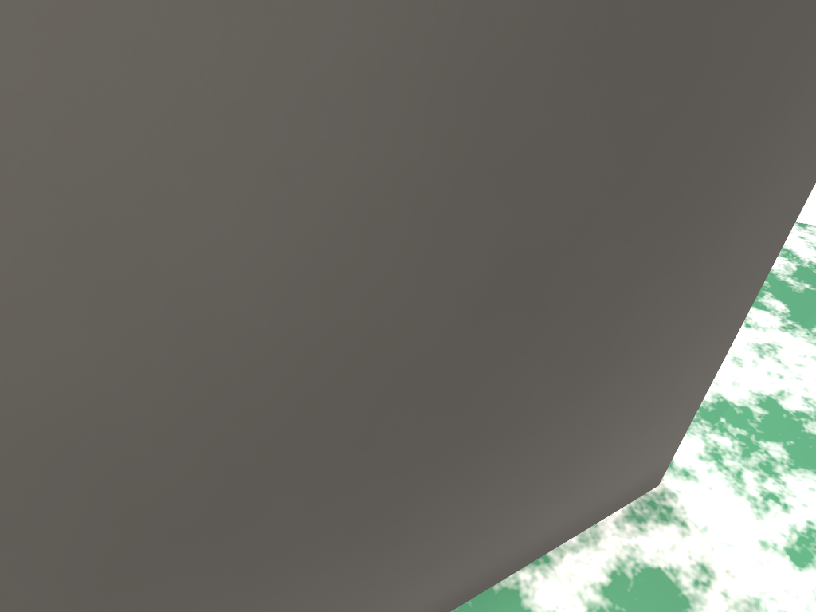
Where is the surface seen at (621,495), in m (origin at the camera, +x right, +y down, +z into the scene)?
(0.145, 0.129, 0.395)

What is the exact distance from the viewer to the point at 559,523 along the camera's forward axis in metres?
0.36

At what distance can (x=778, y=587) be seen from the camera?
1.219 ft

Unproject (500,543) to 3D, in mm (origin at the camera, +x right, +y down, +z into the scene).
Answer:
(53, 136, 332)

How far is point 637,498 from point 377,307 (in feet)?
1.09

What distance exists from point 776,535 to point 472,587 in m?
0.22

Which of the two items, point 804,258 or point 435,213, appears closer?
point 435,213

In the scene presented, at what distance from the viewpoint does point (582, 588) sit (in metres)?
0.37

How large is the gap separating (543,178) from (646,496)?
32.9cm

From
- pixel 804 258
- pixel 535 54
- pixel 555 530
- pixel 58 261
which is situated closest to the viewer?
pixel 58 261

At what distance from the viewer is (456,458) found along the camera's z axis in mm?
248

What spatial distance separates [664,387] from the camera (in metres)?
0.32

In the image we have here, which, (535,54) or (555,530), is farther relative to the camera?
(555,530)

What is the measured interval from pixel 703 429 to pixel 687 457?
35 mm

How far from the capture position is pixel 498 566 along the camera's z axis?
0.35 m

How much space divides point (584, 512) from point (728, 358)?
256mm

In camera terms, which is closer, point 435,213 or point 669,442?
point 435,213

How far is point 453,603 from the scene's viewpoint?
34.9 cm

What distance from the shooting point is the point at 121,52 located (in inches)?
4.02

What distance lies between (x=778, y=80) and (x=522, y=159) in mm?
116

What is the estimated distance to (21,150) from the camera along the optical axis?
103 mm

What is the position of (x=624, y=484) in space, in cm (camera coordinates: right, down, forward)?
(14.3, 11.8, 38.5)

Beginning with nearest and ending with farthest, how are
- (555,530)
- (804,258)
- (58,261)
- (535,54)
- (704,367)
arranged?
(58,261) < (535,54) < (704,367) < (555,530) < (804,258)
